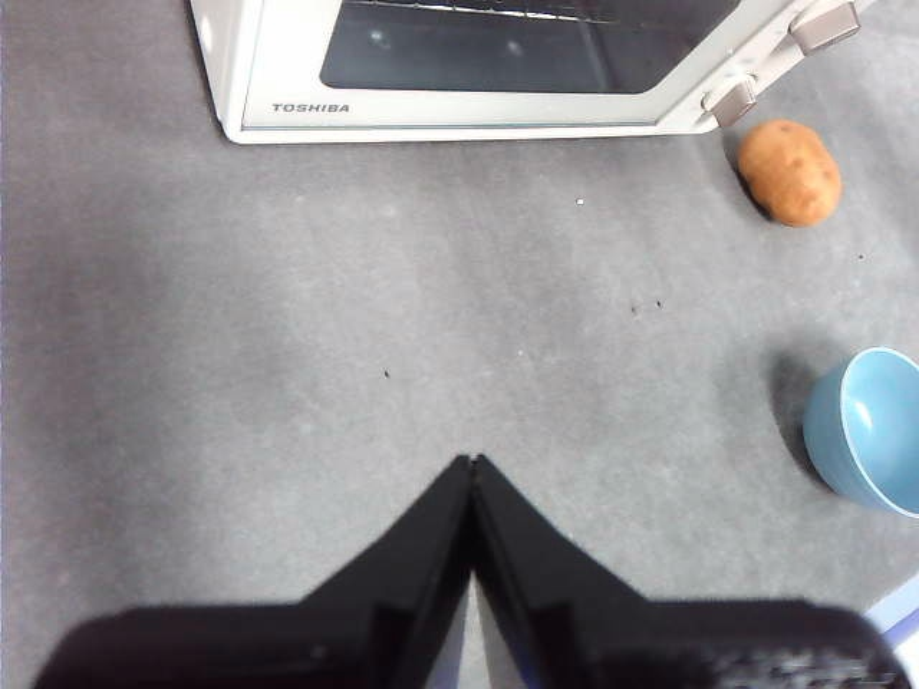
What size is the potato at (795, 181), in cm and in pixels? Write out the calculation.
Physical span ≈ 9.2 cm
Opposite edges: (759, 125), (820, 220)
Apparent span = sqrt((820 - 759)^2 + (220 - 125)^2) = 113 px
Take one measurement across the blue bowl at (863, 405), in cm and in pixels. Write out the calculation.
Physical span ≈ 10.6 cm
Opposite edges: (861, 352), (861, 503)
Apparent span = 503 - 352 = 151 px
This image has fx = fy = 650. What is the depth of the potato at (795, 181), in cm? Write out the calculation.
Distance = focal length * physical span / apparent span = 650 * 9.2 / 113 = 52.9 cm
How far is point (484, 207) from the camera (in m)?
0.440
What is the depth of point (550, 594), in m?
0.079
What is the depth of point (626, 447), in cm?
42.8
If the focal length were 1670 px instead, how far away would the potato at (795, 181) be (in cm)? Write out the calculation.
Distance = focal length * physical span / apparent span = 1670 * 9.2 / 113 = 136.0 cm
